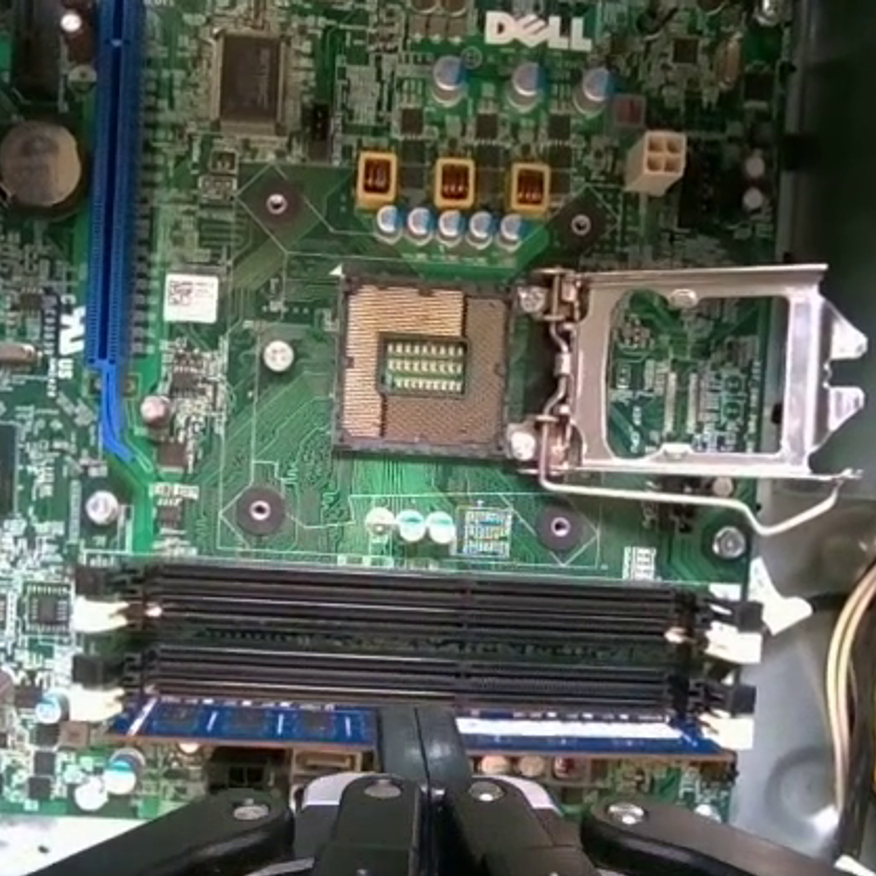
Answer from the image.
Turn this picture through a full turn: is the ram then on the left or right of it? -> right
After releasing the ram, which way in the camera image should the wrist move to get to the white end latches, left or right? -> right
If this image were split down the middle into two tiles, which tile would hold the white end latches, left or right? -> right
